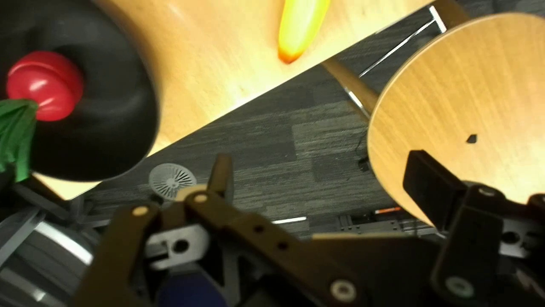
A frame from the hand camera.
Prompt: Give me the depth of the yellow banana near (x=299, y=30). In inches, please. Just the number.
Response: 10.9

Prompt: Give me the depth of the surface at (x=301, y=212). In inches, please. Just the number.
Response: 62.9

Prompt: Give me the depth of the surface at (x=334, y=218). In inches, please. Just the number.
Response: 63.3

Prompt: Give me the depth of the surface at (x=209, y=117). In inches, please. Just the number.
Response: 14.0

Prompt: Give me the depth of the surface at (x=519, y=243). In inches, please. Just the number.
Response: 4.1

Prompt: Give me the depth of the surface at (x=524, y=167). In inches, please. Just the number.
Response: 20.5

